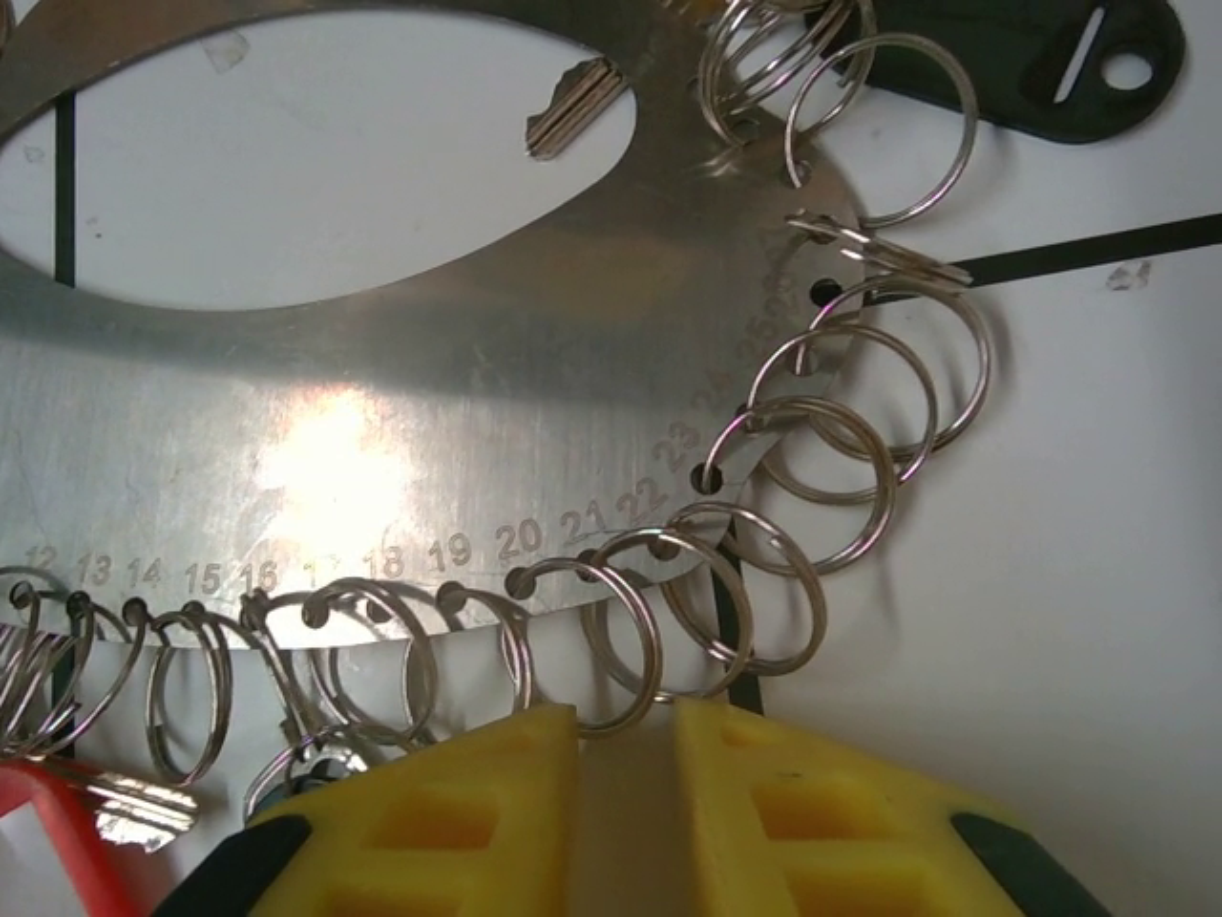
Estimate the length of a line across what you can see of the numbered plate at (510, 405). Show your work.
Actual span ≈ 13.2 cm
Opposite edges: (25, 567), (778, 126)
Apparent span = sqrt((778 - 25)^2 + (567 - 126)^2) = 873 px
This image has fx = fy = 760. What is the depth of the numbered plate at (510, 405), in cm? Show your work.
Distance from the camera = focal length * actual span / apparent span = 760 * 13.2 / 873 = 11.5 cm
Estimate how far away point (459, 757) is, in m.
0.075
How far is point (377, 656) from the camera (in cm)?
10.5
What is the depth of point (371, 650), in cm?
10.5
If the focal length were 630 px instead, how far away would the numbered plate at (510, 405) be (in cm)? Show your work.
Distance from the camera = focal length * actual span / apparent span = 630 * 13.2 / 873 = 9.5 cm
